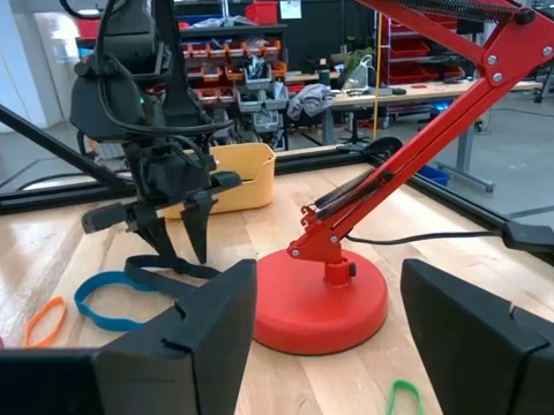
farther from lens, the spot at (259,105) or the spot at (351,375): spot at (259,105)
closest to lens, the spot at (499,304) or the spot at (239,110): spot at (499,304)
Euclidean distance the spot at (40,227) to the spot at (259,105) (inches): 67
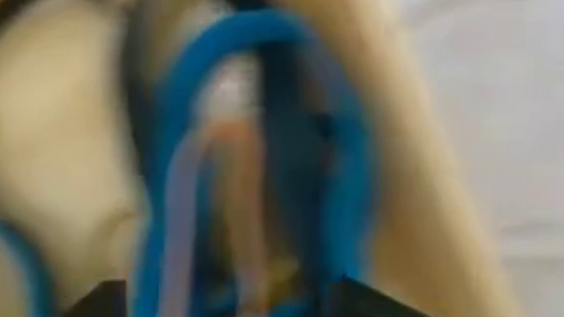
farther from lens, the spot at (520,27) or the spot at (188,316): spot at (520,27)
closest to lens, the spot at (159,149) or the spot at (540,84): spot at (159,149)
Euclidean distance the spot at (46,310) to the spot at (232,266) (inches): 2
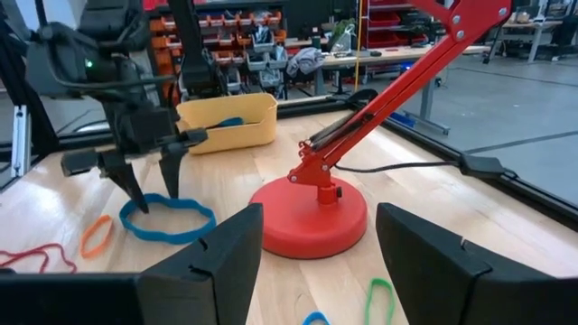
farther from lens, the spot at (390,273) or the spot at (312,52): spot at (312,52)
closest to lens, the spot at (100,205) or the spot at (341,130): spot at (341,130)
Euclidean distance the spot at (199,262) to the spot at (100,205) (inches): 18
